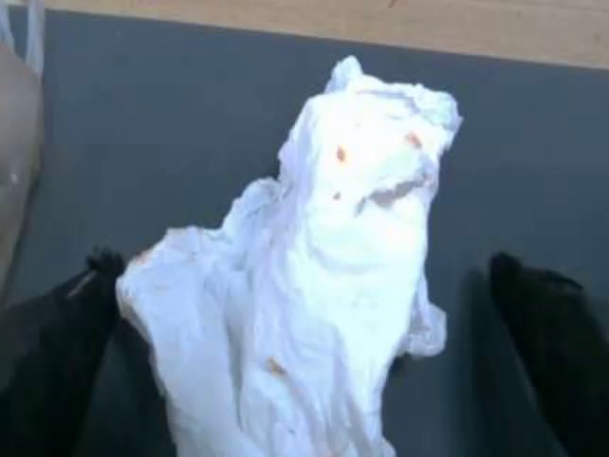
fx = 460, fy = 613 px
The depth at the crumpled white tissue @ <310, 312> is 0.081 meters.
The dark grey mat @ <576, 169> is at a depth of 0.160 meters.
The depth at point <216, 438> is 0.077 meters.
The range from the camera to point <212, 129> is 0.146 meters.
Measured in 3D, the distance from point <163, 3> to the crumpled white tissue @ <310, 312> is 0.139 meters.
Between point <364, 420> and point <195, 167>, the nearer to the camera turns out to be point <364, 420>.
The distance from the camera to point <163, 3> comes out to 0.182 meters.
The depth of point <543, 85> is 0.181 meters.
